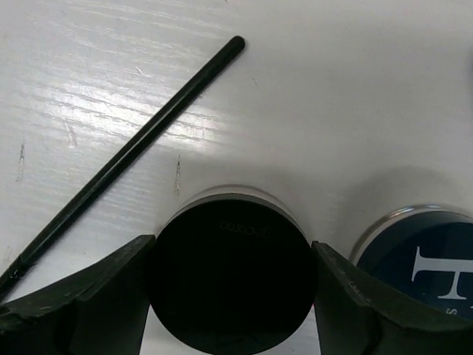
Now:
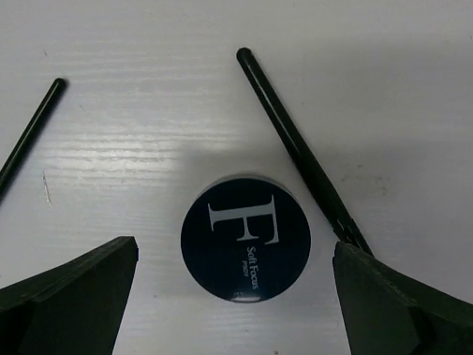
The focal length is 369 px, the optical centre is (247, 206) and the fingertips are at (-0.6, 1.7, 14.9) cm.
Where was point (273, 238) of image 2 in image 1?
out of view
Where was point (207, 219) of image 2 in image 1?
[410, 265]
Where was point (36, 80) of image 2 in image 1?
[206, 31]
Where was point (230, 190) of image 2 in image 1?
[449, 236]
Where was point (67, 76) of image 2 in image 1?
[248, 36]
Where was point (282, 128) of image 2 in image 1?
out of view
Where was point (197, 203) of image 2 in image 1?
[400, 242]
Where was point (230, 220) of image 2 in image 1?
[439, 272]
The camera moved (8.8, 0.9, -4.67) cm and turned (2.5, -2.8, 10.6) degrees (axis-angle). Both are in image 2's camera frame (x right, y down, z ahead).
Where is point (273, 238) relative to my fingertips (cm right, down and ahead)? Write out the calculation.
In image 1: out of view, so can't triangulate
Depth ≈ 17.7 cm
Right of the camera = (x - centre x) * depth / focal length = (273 - 247) * 17.7 / 369 = 1.2 cm
Down from the camera = (y - centre y) * depth / focal length = (238 - 206) * 17.7 / 369 = 1.5 cm
Offset = (right, down, depth) - fingertips = (1.2, 1.5, 17.7) - (-0.6, 1.7, 14.9) = (1.8, -0.2, 2.8) cm
Is that point where the fingertips would close? no
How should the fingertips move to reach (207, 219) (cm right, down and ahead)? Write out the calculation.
In image 1: (410, 265)
Lens distortion: small
Without the rotation = (410, 265) rotated by (-2.5, 2.8, -10.6) degrees = (443, 249)
Disparity in x = 443 - 207 = 236 px
Pixels from centre = 443 - 247 = 196 px
Depth = (focal length * move right - pixels from centre * move ahead) / disparity = (369 * 8.8 - 196 * (-4.67)) / 236 = (3247.2 - (-915.32)) / 236 = 4162.52 / 236 = 17.6 cm
Right of the camera = (x - centre x) * depth / focal length = (207 - 247) * 17.6 / 369 = -1.9 cm
Down from the camera = (y - centre y) * depth / focal length = (219 - 206) * 17.6 / 369 = 0.6 cm
Offset = (right, down, depth) - fingertips = (-1.9, 0.6, 17.6) - (-0.6, 1.7, 14.9) = (-1.3, -1.1, 2.7) cm
Is that point where the fingertips would close? no
